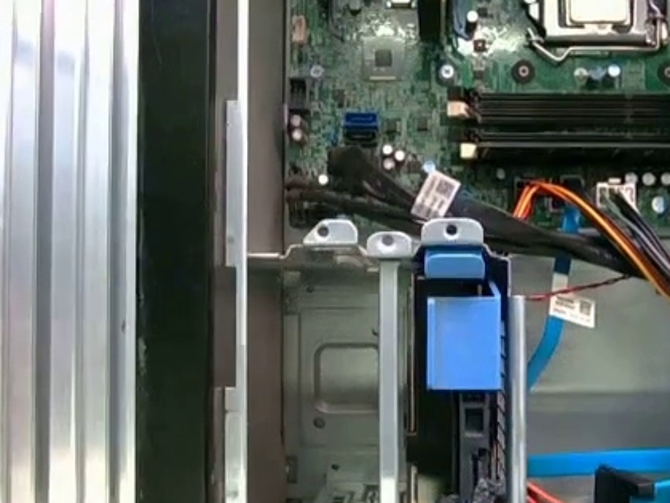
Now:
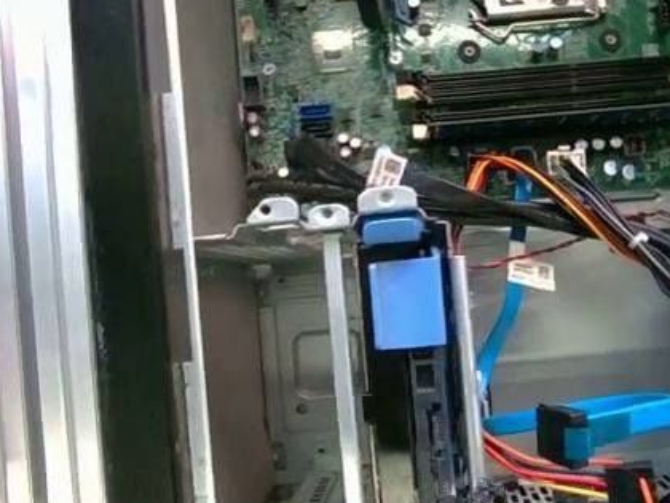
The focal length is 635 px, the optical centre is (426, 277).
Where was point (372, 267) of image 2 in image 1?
[431, 301]
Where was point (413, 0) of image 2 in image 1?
[472, 15]
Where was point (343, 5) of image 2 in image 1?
[398, 12]
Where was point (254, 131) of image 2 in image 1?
[296, 135]
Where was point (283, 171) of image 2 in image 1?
[322, 178]
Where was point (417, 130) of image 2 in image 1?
[464, 149]
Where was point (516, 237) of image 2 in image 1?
[559, 269]
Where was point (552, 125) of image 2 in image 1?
[604, 156]
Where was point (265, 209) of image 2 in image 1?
[323, 231]
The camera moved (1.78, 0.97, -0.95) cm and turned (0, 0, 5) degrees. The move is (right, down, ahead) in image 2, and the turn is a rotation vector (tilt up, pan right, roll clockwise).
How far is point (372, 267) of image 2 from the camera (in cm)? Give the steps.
Match in image 1: (431, 301)
Lens distortion: small
Corrected for the turn = (431, 301) rotated by (0, 0, -5) degrees = (433, 300)
Parallax in x = 433 − 372 = 61 px
Pixels from centre = 433 − 426 = 7 px
Depth = (focal length × move right − pixels from centre × move ahead) ÷ parallax = (635 × 1.78 − 7 × (-0.95)) ÷ 61 = (1130.3 − (-6.65)) ÷ 61 = 1136.95 ÷ 61 = 18.6 cm
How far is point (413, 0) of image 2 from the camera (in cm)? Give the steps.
Match in image 1: (472, 15)
Lens distortion: small
Corrected for the turn = (472, 15) rotated by (0, 0, -5) degrees = (449, 12)
Parallax in x = 449 − 413 = 36 px
Pixels from centre = 449 − 426 = 23 px
Depth = (focal length × move right − pixels from centre × move ahead) ÷ parallax = (635 × 1.78 − 23 × (-0.95)) ÷ 36 = (1130.3 − (-21.85)) ÷ 36 = 1152.15 ÷ 36 = 32.0 cm
